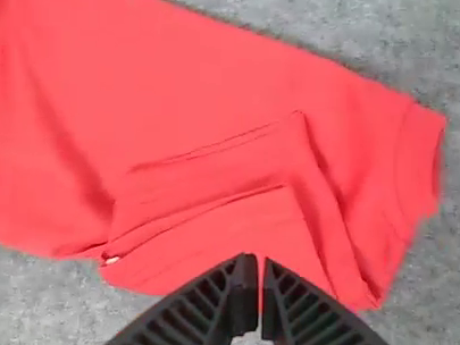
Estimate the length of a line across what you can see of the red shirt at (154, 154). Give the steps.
Real span ≈ 14.3 cm
Edge pixels: (111, 283), (201, 15)
Span in the image = √((201 − 111)² + (283 − 15)²) = 283 px
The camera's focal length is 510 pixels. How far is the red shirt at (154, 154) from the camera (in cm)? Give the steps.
Depth = focal length × real span / span in the image = 510 × 14.3 / 283 = 25.8 cm
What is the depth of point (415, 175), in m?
0.24
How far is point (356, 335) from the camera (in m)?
0.10
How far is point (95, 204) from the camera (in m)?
0.26
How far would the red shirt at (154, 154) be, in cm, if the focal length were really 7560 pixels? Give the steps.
Depth = focal length × real span / span in the image = 7560 × 14.3 / 283 = 382.0 cm
